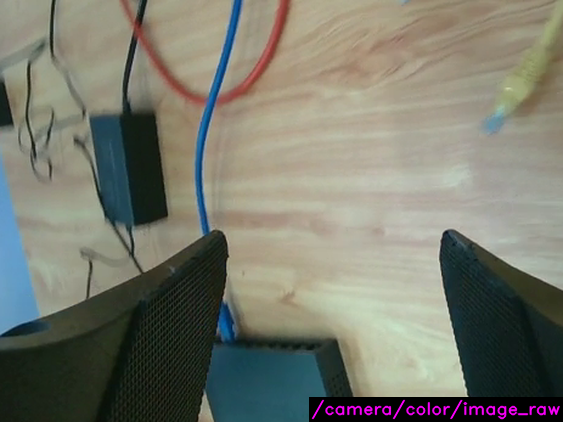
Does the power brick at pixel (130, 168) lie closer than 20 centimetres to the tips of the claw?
no
